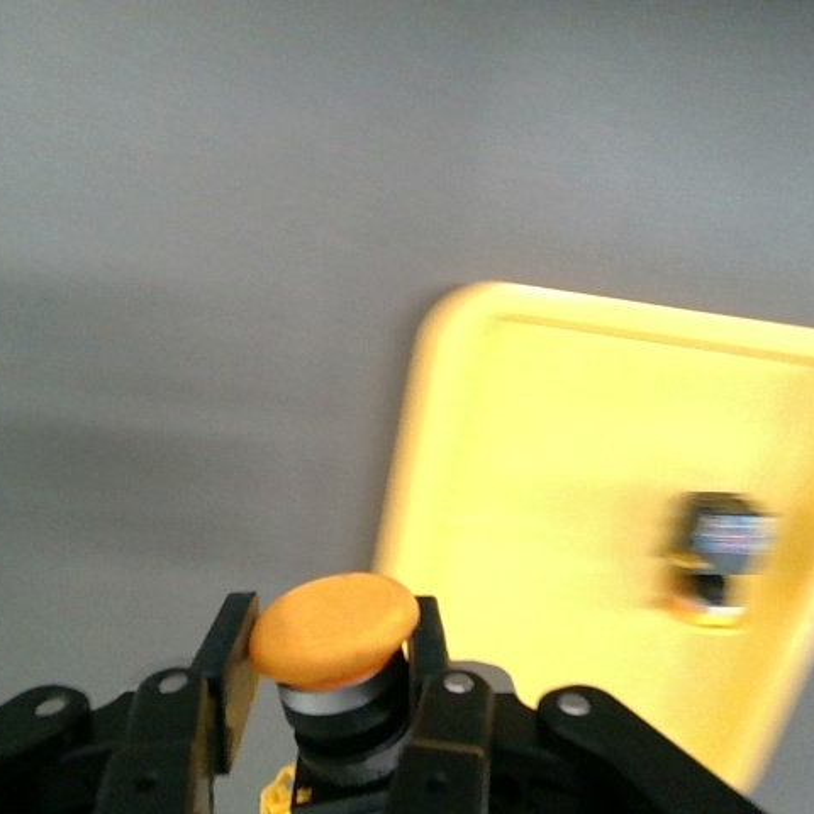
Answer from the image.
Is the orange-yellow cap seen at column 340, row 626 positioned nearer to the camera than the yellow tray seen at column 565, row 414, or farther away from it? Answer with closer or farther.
Closer.

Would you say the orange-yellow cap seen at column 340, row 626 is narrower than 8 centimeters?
Yes.

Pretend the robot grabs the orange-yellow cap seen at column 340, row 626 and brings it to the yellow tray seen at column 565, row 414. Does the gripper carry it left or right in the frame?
Right.

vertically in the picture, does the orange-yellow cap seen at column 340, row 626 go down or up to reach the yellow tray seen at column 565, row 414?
Up.

